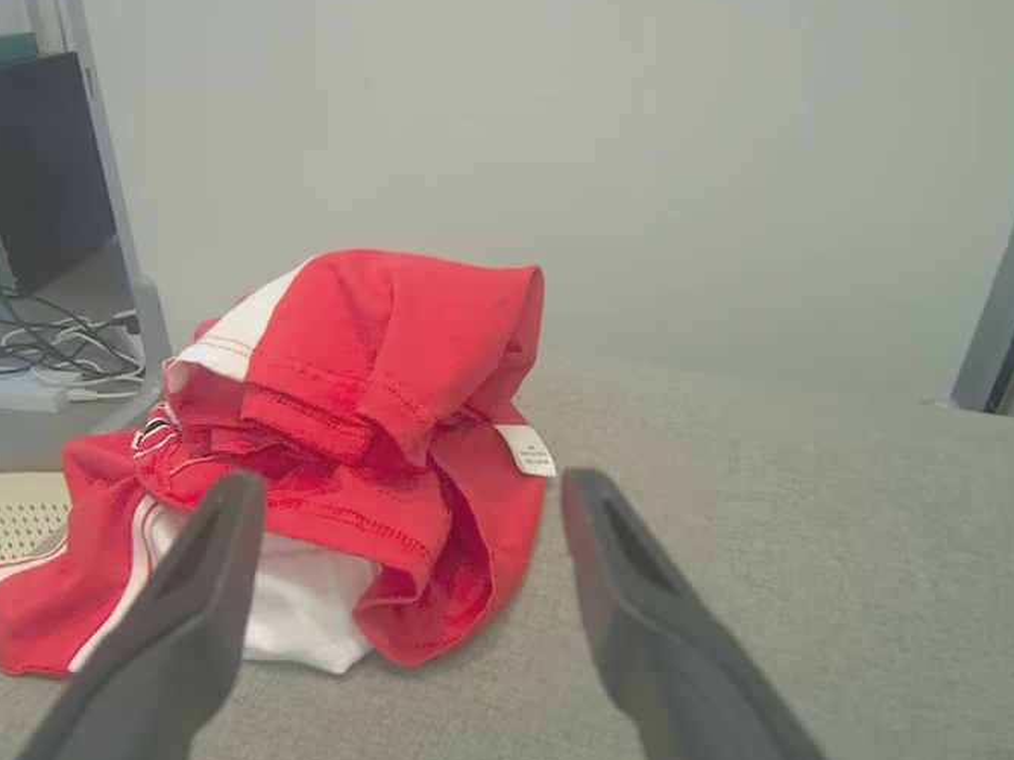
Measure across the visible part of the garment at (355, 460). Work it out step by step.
Actual span ≈ 20.8 cm
Edges: (63, 462), (513, 460)
Span in pixels = √((513 − 63)² + (462 − 460)²) = 450 px
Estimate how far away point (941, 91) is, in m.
0.574
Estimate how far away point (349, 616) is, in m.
0.262
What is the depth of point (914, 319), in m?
0.665
